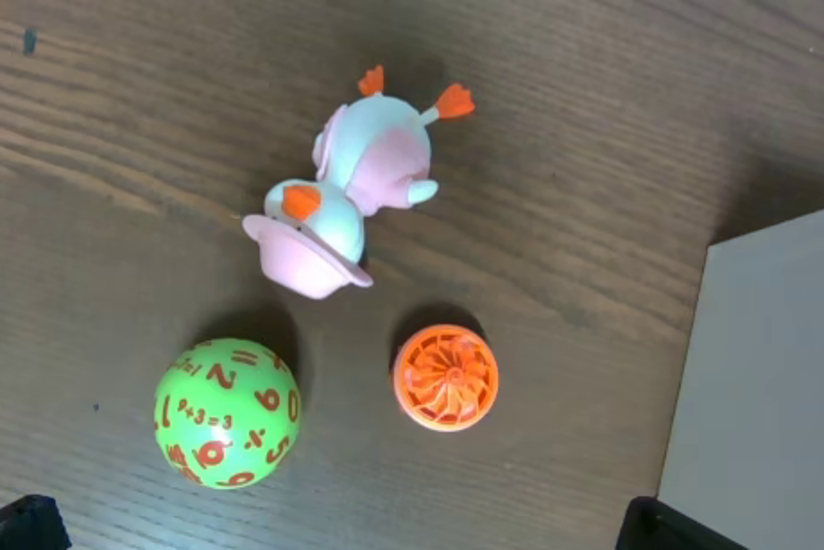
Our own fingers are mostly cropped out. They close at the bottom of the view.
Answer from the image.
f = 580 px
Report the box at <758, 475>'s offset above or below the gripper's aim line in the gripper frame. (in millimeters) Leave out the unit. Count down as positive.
+98
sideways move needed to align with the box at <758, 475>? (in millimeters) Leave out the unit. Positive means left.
-187
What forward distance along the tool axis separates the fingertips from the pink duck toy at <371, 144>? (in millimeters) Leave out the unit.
205
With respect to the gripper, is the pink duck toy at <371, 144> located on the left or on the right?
right
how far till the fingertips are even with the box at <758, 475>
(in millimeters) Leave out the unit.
126
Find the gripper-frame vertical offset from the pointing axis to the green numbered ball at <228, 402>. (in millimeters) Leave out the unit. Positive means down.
+58
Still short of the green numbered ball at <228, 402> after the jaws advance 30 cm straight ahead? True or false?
false
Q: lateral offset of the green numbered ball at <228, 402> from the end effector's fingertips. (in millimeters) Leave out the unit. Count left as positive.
+40
